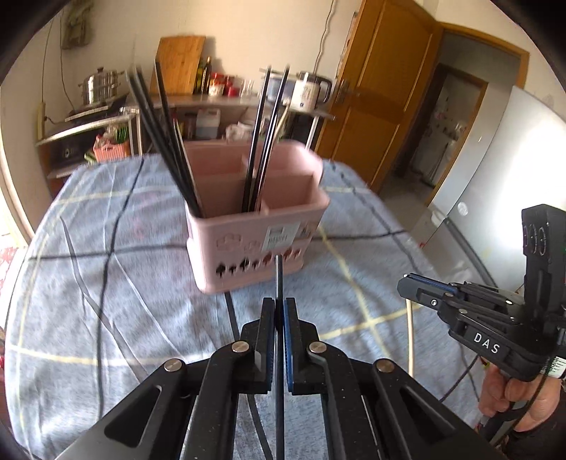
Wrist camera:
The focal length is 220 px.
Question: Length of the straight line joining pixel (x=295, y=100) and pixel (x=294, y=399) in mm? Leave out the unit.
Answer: 1302

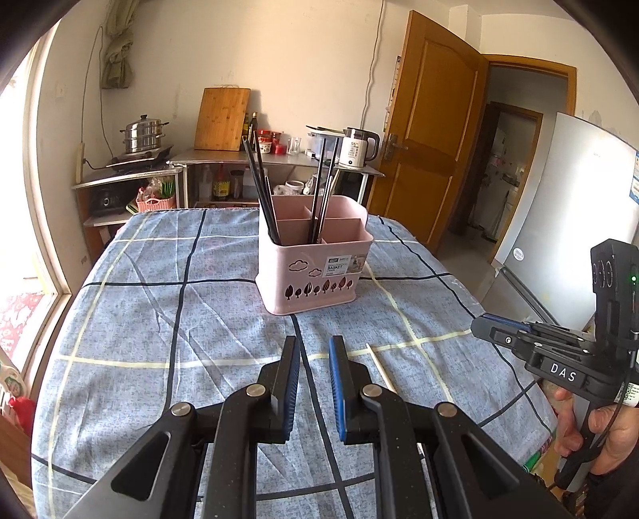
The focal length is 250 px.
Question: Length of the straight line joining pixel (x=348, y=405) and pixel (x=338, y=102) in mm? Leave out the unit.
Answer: 1830

